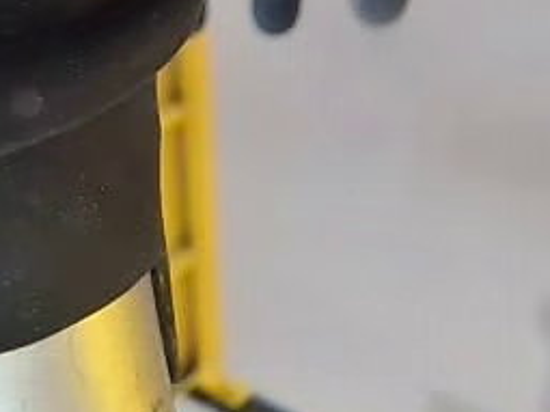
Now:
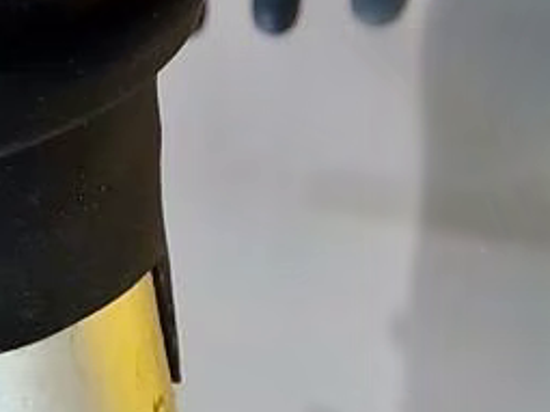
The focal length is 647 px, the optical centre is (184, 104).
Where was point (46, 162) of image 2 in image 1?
on the gripper
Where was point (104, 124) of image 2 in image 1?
on the gripper
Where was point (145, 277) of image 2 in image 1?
on the gripper
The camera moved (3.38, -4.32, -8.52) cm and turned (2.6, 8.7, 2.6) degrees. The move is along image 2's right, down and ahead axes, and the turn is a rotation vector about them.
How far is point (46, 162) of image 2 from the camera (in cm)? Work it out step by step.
In image 1: it moves with the camera, so can't triangulate
Estimated depth ≈ 7.3 cm
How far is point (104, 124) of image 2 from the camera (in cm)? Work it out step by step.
In image 1: it moves with the camera, so can't triangulate
Estimated depth ≈ 7.3 cm
